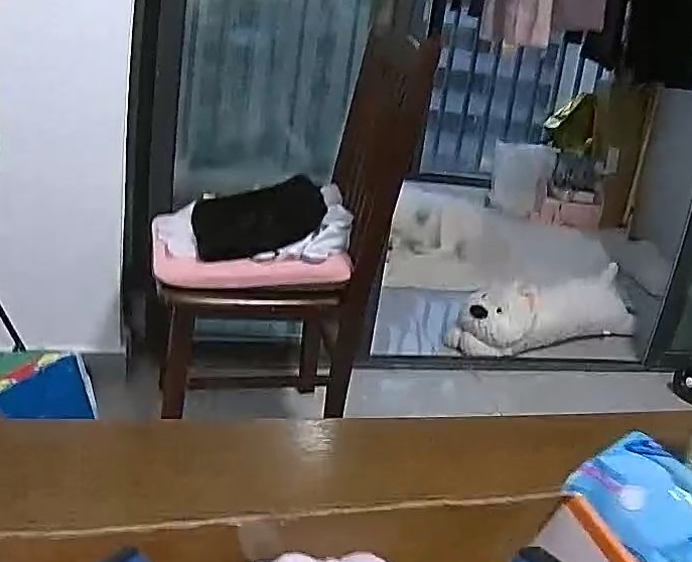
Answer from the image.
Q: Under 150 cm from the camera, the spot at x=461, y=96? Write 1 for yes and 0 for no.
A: 0
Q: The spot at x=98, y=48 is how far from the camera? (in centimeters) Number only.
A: 158.5
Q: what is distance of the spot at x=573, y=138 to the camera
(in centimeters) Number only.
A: 377.4
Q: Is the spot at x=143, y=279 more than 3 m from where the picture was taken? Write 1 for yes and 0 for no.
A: 0
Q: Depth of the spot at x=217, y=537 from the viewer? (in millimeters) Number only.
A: 352
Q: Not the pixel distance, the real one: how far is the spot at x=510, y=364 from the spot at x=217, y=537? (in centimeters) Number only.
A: 203.1
